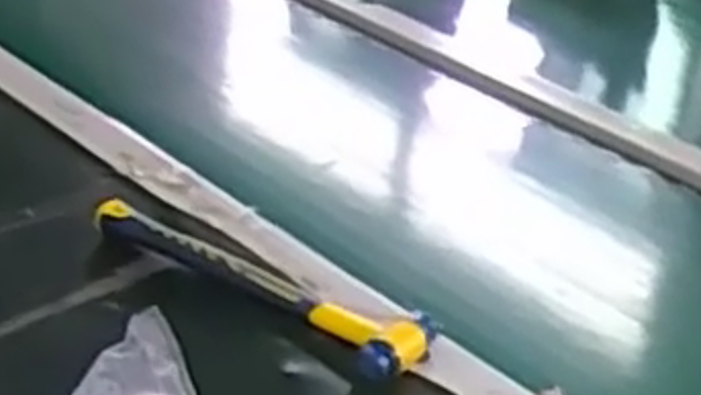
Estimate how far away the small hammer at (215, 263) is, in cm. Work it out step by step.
Opposite edges: (98, 227), (427, 360)
True size parallel to the image plane ≈ 21.7 cm
Size in the image = √((427 − 98)² + (360 − 227)²) = 355 px
Focal length ≈ 1330 px
Distance from the camera = focal length × true size ÷ size in the image = 1330 × 21.7 ÷ 355 = 81.3 cm
